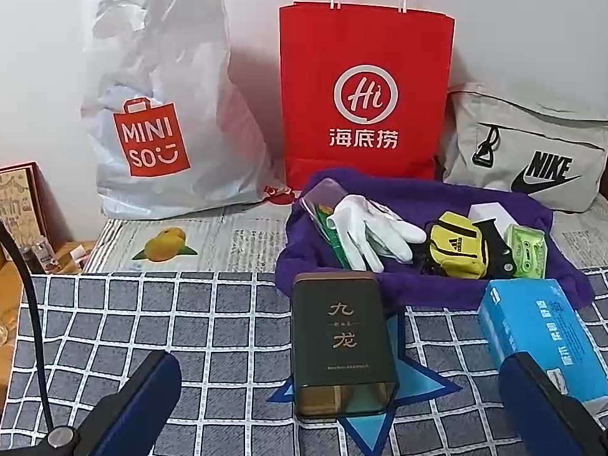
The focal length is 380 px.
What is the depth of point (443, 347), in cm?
37.3
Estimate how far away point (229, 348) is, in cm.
35.4
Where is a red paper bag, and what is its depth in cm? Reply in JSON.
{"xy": [365, 75], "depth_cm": 46.7}
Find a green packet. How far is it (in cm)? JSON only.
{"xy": [527, 244], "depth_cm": 43.9}
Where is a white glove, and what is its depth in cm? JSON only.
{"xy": [361, 221], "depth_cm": 42.5}
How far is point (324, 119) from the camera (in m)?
0.509
